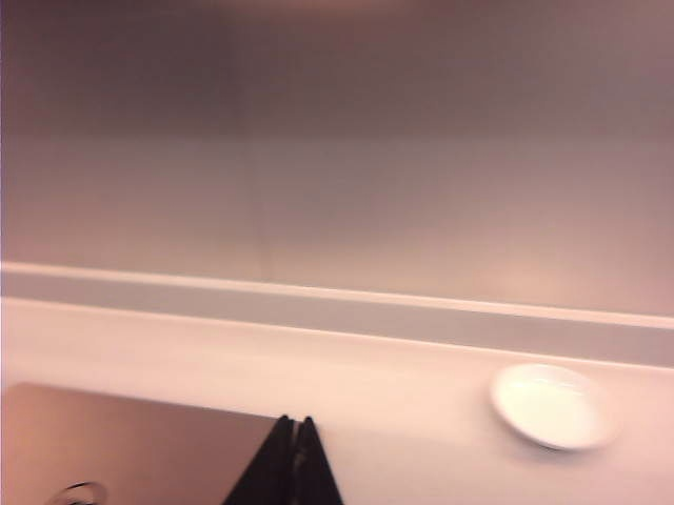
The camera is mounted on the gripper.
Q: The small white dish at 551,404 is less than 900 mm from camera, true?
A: Yes.
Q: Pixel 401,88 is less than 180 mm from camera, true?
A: No.
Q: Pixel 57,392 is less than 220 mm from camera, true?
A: No.
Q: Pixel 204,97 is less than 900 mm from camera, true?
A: Yes.
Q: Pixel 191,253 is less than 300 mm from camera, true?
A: No.
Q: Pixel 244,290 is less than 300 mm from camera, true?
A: No.
